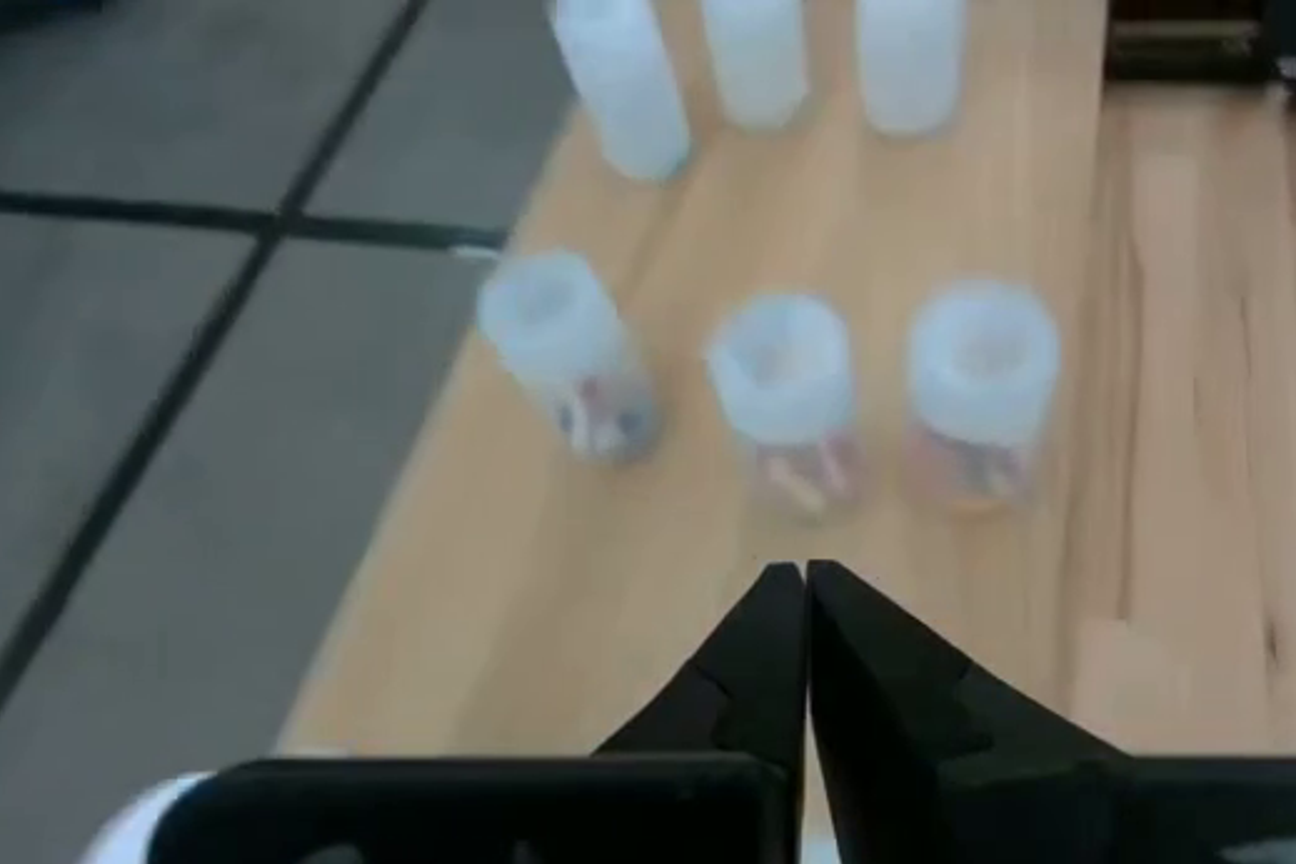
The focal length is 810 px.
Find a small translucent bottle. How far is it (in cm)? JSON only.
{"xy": [553, 328], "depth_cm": 19.4}
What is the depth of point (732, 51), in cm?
27.3
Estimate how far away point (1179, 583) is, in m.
0.33
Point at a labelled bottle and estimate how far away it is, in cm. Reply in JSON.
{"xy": [902, 96], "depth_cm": 26.3}
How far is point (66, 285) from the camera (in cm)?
180.7
